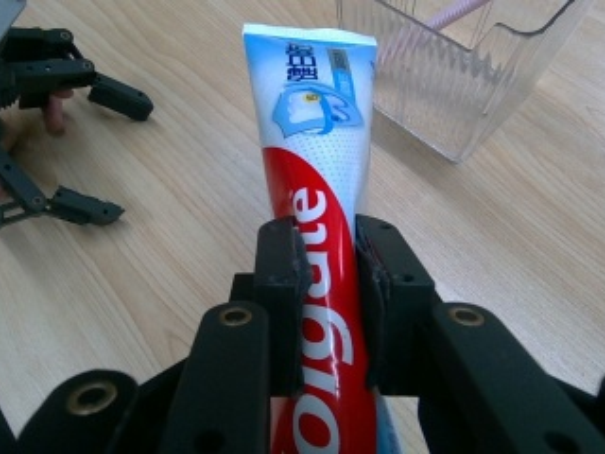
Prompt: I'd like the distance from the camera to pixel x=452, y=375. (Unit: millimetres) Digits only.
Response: 62

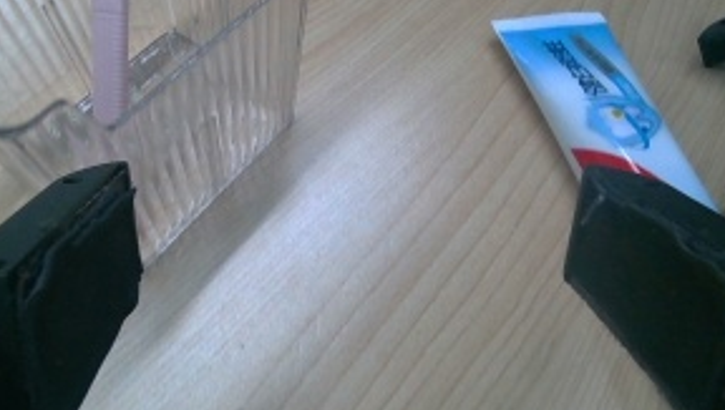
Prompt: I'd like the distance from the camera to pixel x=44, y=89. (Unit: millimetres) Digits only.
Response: 212

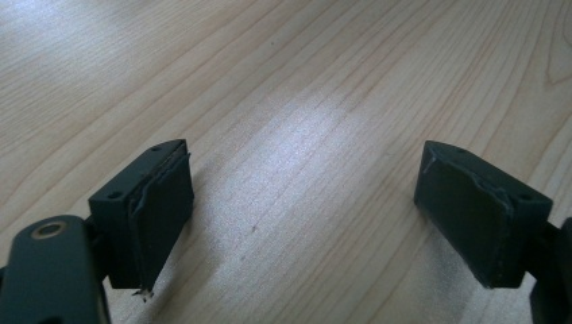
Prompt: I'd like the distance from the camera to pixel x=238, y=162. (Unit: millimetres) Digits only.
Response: 110

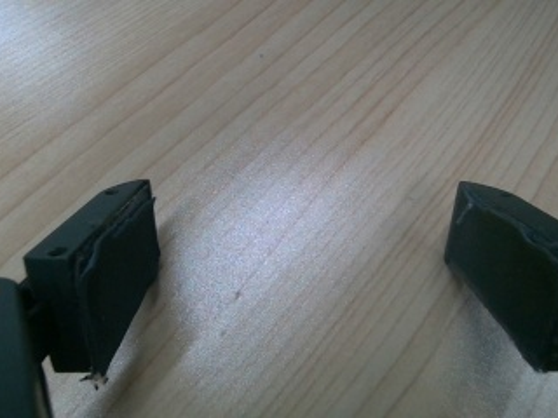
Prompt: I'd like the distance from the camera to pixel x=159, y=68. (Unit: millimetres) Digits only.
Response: 132

